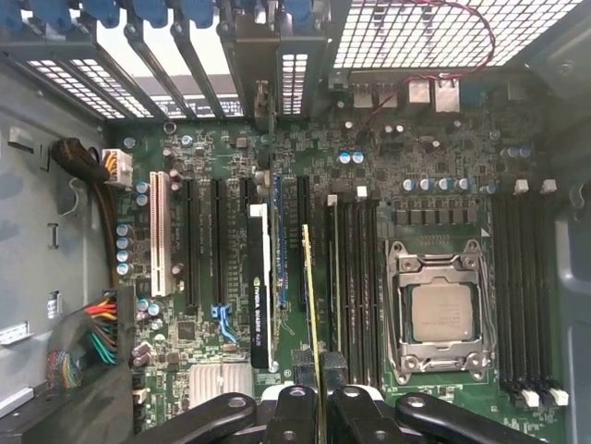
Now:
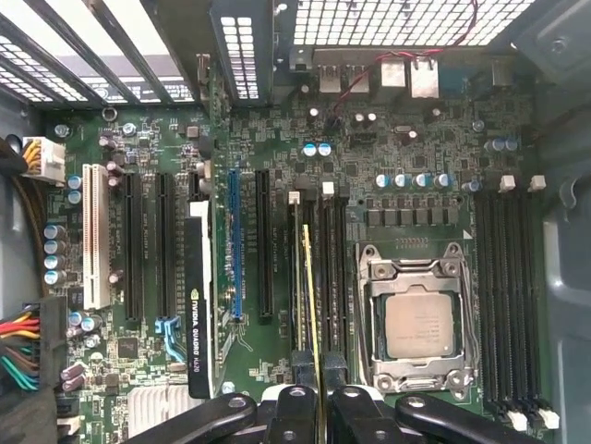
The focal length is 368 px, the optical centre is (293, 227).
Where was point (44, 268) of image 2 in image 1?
[116, 261]
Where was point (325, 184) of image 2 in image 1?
[359, 188]
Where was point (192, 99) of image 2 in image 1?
[241, 114]
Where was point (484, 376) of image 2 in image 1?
[500, 359]
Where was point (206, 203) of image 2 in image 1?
[265, 205]
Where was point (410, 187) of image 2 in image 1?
[433, 190]
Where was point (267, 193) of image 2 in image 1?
[307, 196]
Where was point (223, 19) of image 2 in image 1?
[284, 56]
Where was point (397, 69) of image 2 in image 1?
[422, 87]
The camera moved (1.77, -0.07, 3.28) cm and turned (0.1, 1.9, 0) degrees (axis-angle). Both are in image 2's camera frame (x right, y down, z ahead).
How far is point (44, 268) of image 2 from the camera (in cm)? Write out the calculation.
In image 1: (116, 261)
Lens distortion: small
Corrected for the turn = (116, 261) rotated by (-0.1, -1.9, 0) degrees = (101, 262)
Disparity in x = 101 − 44 = 57 px
Pixels from centre = 101 − 293 = -192 px
Depth = (focal length × move right − pixels from centre × move ahead) ÷ disparity = (368 × 1.77 − (-192) × 3.28) ÷ 57 = (651.36 − (-629.76)) ÷ 57 = 1281.12 ÷ 57 = 22.5 cm
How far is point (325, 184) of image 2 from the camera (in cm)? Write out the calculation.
In image 1: (359, 188)
Lens distortion: small
Corrected for the turn = (359, 188) rotated by (-0.1, -1.9, 0) degrees = (346, 189)
Disparity in x = 346 − 325 = 21 px
Pixels from centre = 346 − 293 = 53 px
Depth = (focal length × move right − pixels from centre × move ahead) ÷ disparity = (368 × 1.77 − 53 × 3.28) ÷ 21 = (651.36 − 173.84) ÷ 21 = 477.52 ÷ 21 = 22.7 cm
